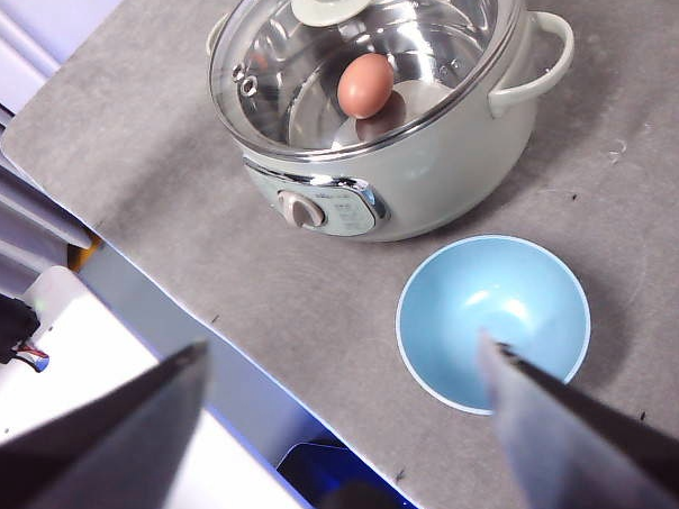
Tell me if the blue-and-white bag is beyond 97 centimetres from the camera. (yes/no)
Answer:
not in frame
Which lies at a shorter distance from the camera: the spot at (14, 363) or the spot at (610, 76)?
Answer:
the spot at (610, 76)
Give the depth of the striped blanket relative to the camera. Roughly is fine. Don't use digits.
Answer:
not in the image
